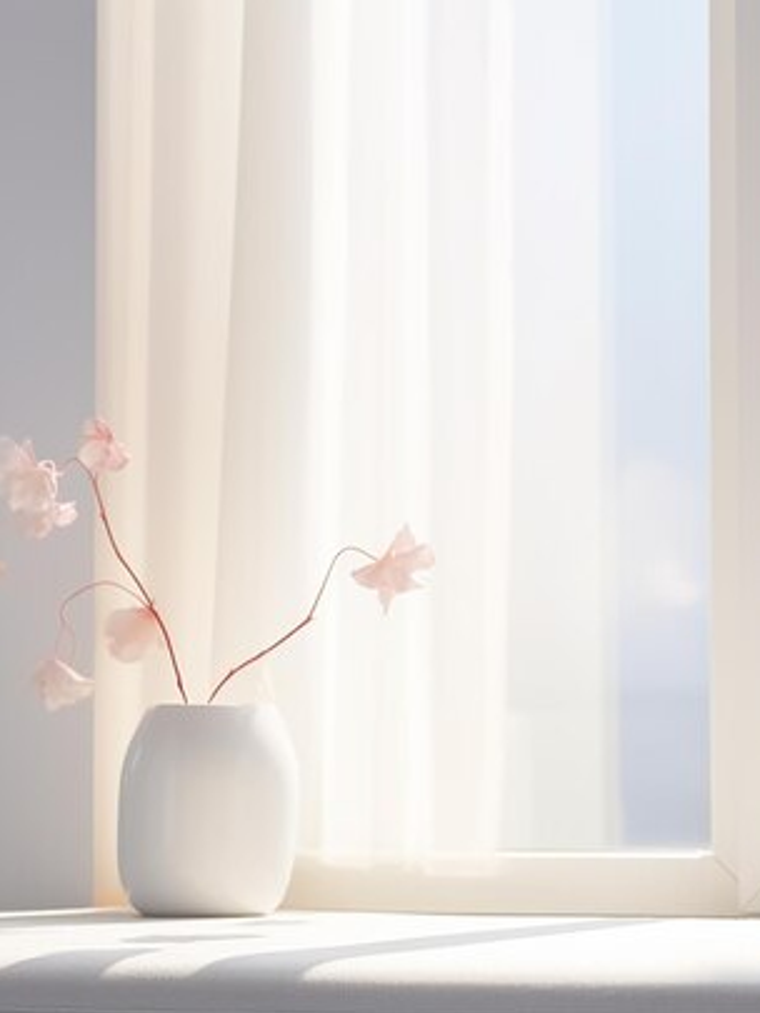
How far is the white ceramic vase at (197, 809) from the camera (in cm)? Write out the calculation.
Endpoints: (212, 703), (212, 916)
Physical size ≈ 24.9 cm
Size in pixels = 916 − 703 = 213 px
Focal length ≈ 2120 px
Distance = focal length × physical size ÷ size in pixels = 2120 × 24.9 ÷ 213 = 247.8 cm
